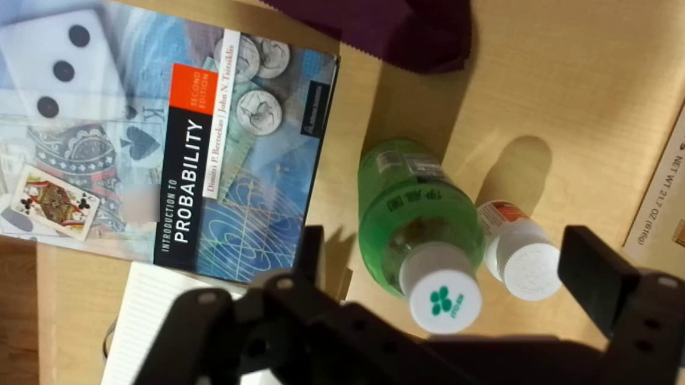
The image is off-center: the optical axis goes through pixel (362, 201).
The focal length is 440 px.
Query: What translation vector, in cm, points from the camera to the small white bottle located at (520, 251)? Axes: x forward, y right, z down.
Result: (29.5, 10.6, 3.5)
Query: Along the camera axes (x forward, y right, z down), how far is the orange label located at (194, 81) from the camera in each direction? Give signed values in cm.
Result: (31.5, -12.1, -8.5)
